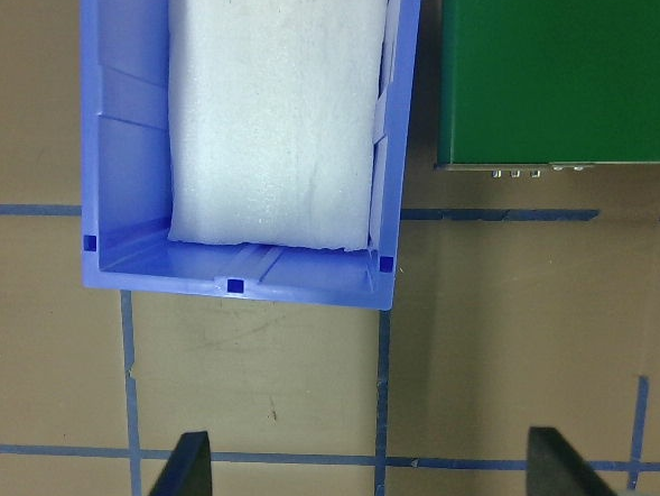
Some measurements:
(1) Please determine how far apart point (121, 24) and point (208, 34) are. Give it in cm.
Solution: 8.3 centimetres
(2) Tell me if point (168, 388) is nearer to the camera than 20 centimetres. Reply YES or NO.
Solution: NO
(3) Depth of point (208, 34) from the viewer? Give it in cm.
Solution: 40.9 centimetres
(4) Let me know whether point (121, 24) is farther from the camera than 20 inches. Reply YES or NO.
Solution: NO
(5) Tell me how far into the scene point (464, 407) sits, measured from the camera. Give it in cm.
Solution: 48.8 centimetres
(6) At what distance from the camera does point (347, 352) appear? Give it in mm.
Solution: 483 millimetres
